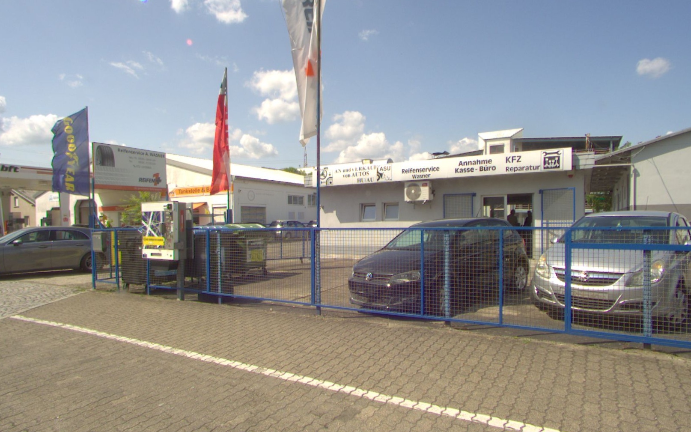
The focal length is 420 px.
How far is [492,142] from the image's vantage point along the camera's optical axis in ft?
247

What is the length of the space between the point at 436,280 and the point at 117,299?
590 cm

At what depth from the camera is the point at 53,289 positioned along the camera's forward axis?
30.4 ft

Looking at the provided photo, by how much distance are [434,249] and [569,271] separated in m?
1.49

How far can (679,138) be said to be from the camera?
27.2m

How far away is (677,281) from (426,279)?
293cm

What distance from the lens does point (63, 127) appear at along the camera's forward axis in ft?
54.2

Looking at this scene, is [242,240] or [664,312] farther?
[242,240]

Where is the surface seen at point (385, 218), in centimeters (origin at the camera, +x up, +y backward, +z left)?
(-11, -1604, -150)

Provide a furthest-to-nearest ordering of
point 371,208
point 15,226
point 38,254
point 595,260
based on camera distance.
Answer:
point 15,226, point 371,208, point 38,254, point 595,260

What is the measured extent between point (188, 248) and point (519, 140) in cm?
7473

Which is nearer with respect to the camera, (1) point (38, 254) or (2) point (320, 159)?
(2) point (320, 159)

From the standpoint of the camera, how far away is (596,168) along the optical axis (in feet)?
40.3

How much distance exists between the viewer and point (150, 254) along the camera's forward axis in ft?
25.4

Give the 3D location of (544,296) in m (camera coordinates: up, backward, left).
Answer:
(-1.08, -5.86, -2.74)

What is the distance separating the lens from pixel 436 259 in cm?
528

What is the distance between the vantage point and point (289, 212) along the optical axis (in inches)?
1395

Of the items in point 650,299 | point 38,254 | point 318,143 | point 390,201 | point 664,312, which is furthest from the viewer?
point 390,201

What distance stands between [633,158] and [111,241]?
1224 inches

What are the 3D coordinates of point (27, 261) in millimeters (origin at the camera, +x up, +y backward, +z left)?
(-1225, -11561, 8983)

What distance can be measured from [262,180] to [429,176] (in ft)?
65.4

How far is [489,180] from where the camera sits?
14.1 meters

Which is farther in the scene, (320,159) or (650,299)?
(320,159)
